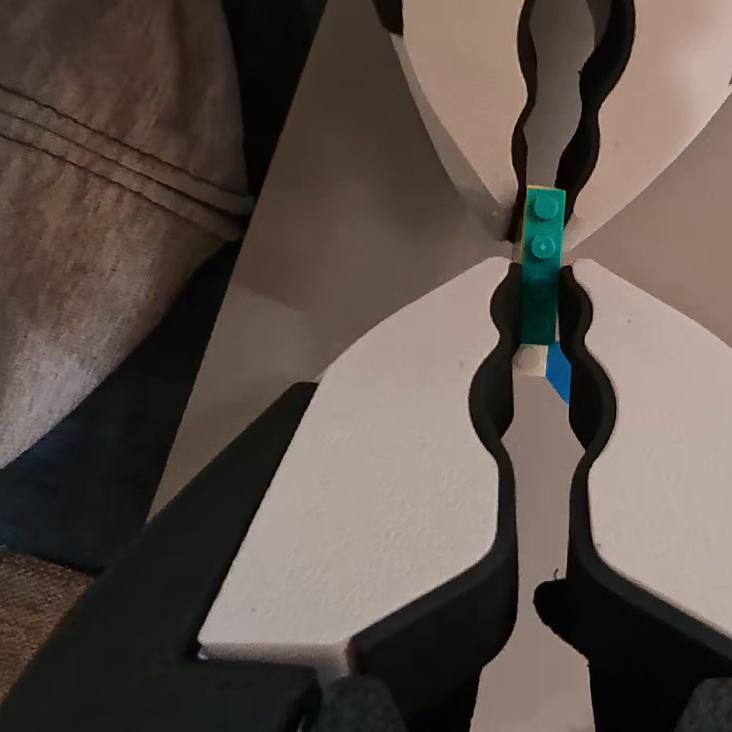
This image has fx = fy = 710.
- does the camera sit more than 14cm from the point at (492,653)
- Nope.
- Please tell me the depth of the point at (83,220) as seen from the camera. Use a full sentence.
- The distance from the camera to the point at (83,220) comes out to 26.6cm.
- What's the z-distance of the point at (107,243) from the camera? Use a full sentence.
- From where the picture was taken, the point at (107,243) is about 27.2cm away.
- Depth of the point at (125,707) from the viewer? Use a full sentence.
- From the lens, the point at (125,707) is about 6.9cm away.
- Is the point at (444,325) nearer to the point the photo was taken from than the point at (85,598)?
- Nope.
